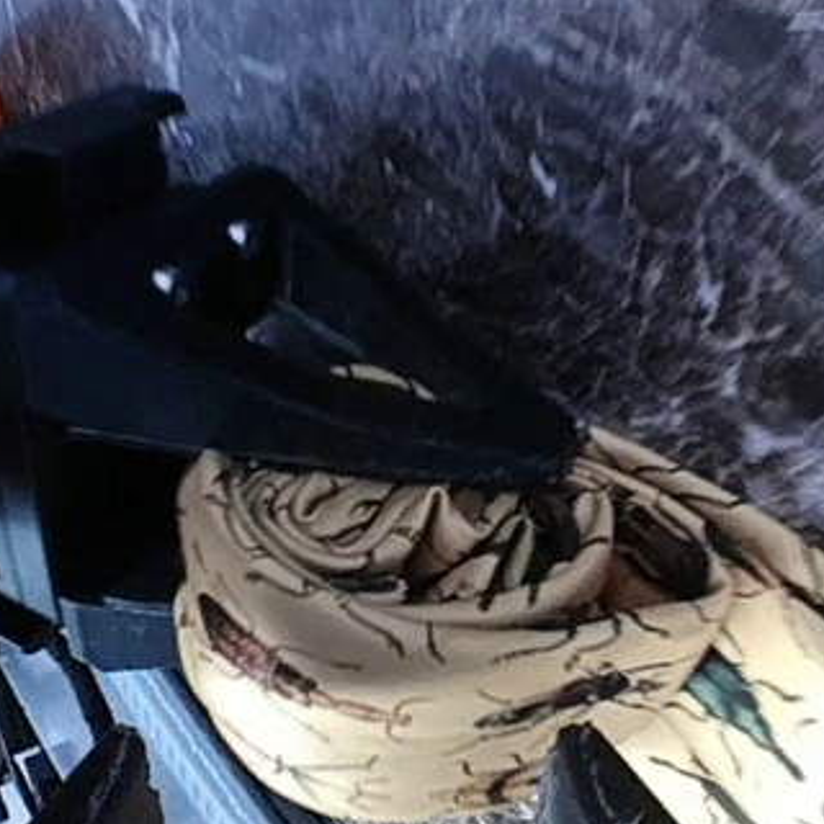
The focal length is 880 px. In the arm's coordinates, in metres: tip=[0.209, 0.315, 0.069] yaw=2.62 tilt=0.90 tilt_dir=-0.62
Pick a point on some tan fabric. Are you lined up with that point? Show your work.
Tan fabric: at (397, 645)
Where the gripper would land if lowered vertically: (650, 569)
Offset right in the image ≈ -0.006 m
Offset up in the image ≈ 0.009 m, after correcting for the viewing angle (in raw pixels, the point is below the landing spot)
Image right, in the arm's axes = (cos(yaw), sin(yaw)) = (cos(2.62), sin(2.62)) = (-0.867, 0.498)
Image up, in the arm's axes = (-sin(yaw), cos(yaw)) = (-0.498, -0.867)
Move = offset right × image right + offset up × image up = -0.006 × (-0.867, 0.498) + 0.009 × (-0.498, -0.867) = (0.001, -0.011) m
New position = tip + move = (0.209, 0.315) + (0.001, -0.011) = (0.210, 0.304) m
Length of the move = √(0.001² + (-0.011)²) = 0.011 m
Lined up (within 0.02 m)? 0.011 < 0.02, so yes
